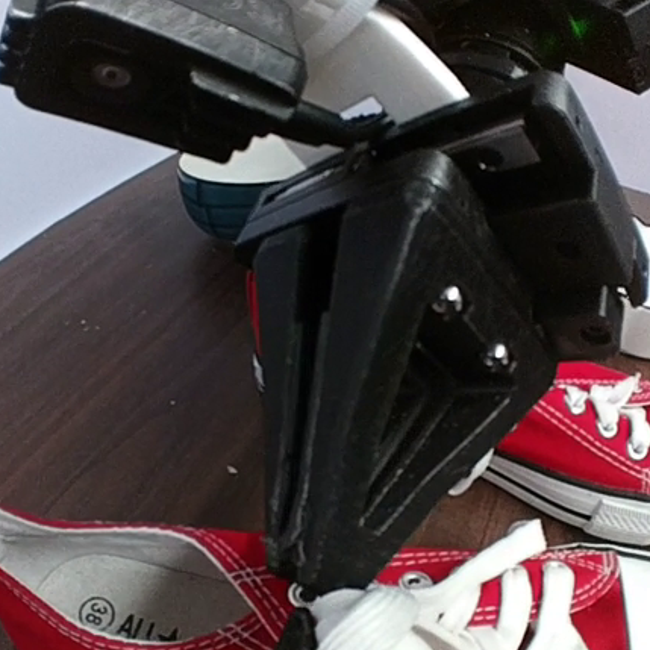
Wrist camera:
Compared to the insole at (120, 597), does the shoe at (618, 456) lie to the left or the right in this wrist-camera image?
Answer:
Right.
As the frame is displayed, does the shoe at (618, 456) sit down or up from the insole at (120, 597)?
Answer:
Up.
